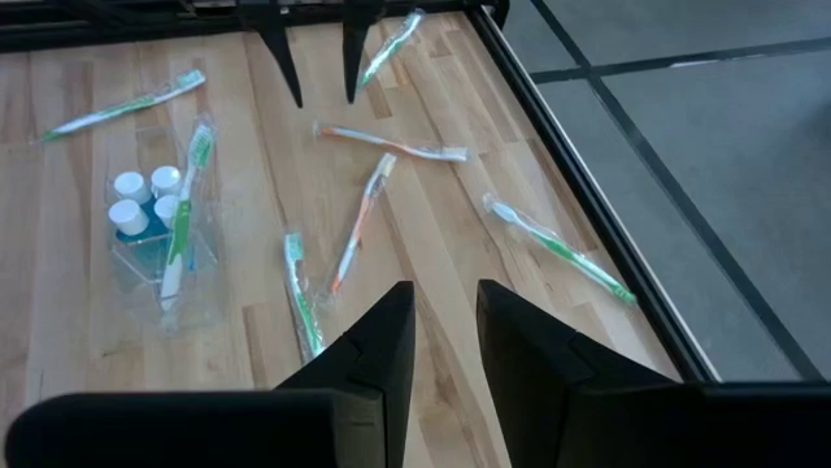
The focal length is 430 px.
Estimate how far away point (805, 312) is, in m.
1.488
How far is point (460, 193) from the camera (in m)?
0.507
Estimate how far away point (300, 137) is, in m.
0.518
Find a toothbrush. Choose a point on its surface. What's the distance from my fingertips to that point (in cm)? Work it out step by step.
Where the fingertips would meet: pixel (453, 304), depth ≈ 10.9 cm
Toothbrush: pixel (512, 216), depth ≈ 48.8 cm
Ahead = object depth − fingertip depth = 48.8 − 10.9 = 37.9 cm
Right of the fingertips ≈ 10.4 cm
Down from the fingertips ≈ -3.6 cm
Total distance = √(ahead² + right² + down²) = √(37.9² + 10.4² + (-3.6)²) = 39.5 cm
